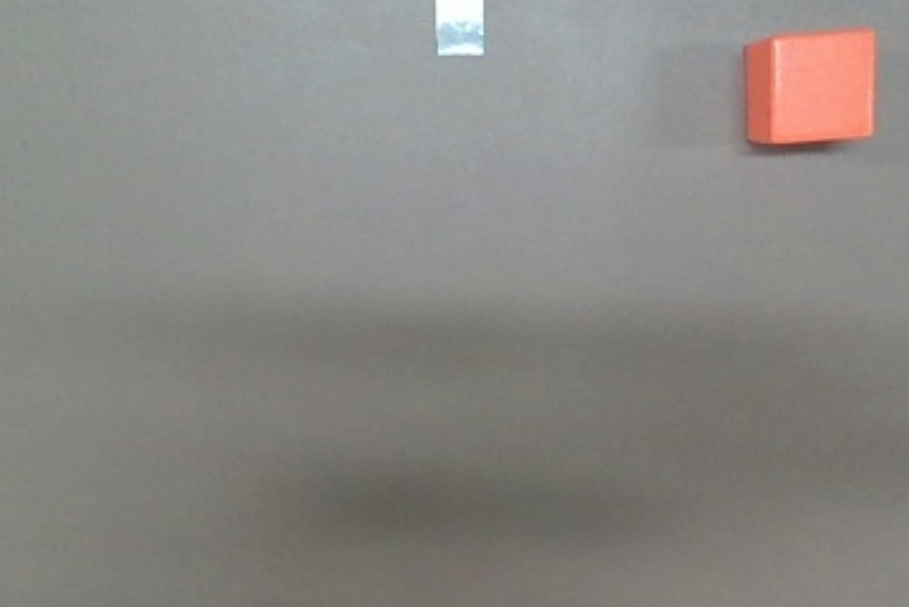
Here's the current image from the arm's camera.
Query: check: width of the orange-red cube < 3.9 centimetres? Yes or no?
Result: No.
